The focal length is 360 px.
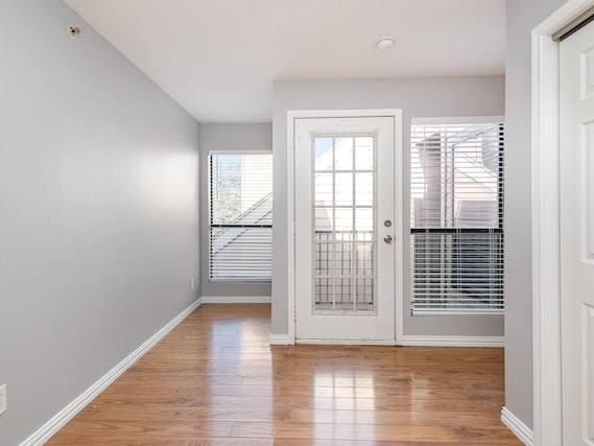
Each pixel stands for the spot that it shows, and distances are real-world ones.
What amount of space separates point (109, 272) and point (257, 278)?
2485 millimetres

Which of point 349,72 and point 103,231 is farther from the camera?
point 349,72

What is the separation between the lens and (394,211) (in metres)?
3.15

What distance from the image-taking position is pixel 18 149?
1.66 m

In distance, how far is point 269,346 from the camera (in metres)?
3.16

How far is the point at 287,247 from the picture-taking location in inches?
126

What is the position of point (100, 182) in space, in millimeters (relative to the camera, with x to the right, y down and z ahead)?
(-1288, -267, 2342)

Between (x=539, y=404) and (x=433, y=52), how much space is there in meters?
2.32

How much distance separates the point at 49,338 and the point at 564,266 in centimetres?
254

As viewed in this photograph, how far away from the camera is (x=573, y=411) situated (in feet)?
5.24

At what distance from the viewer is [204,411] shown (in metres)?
2.09

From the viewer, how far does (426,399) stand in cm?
224

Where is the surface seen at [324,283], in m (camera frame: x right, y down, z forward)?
(0.24, 0.55, 3.25)

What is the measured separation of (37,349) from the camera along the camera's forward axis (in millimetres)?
1784

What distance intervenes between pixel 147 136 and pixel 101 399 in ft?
6.63

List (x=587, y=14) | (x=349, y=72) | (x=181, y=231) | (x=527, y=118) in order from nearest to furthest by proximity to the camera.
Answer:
(x=587, y=14) < (x=527, y=118) < (x=349, y=72) < (x=181, y=231)

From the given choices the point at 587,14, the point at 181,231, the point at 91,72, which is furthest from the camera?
the point at 181,231

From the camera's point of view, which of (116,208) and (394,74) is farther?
(394,74)

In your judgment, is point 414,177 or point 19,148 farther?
point 414,177

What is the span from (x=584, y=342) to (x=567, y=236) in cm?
45

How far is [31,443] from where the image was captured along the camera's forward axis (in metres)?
1.73

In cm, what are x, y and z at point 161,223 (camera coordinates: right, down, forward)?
(-128, 0, 337)

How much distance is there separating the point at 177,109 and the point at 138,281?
1922mm
